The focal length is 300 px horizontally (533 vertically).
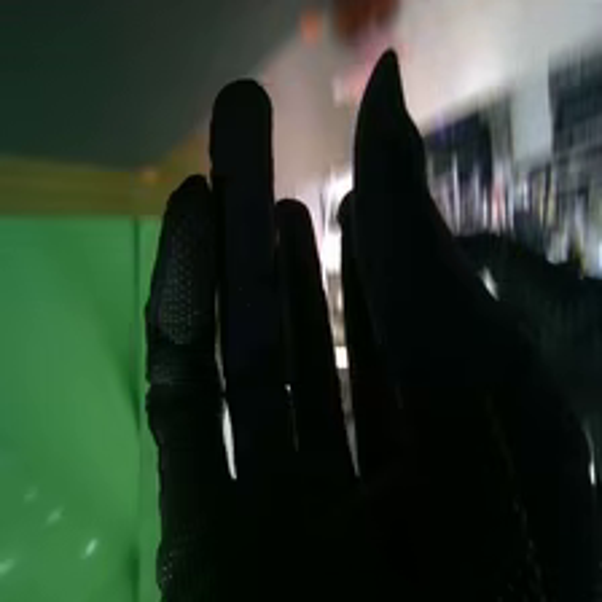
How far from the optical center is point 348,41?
0.709ft

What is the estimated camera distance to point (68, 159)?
250mm
